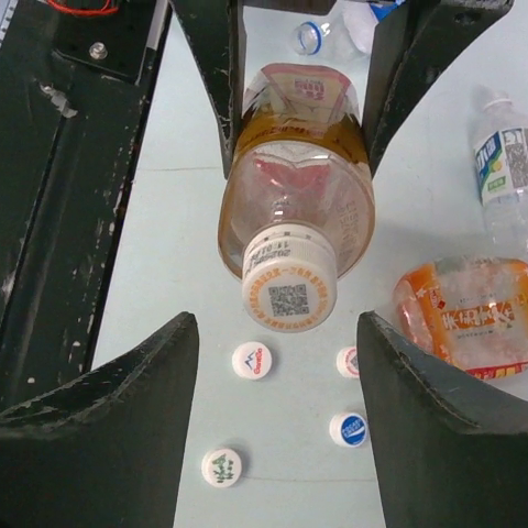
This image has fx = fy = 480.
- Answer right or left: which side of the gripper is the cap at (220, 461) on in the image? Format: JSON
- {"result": "left"}
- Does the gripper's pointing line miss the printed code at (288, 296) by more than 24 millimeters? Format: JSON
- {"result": false}
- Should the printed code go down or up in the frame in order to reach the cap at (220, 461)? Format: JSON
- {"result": "down"}
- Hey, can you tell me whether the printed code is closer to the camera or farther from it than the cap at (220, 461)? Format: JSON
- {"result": "closer"}
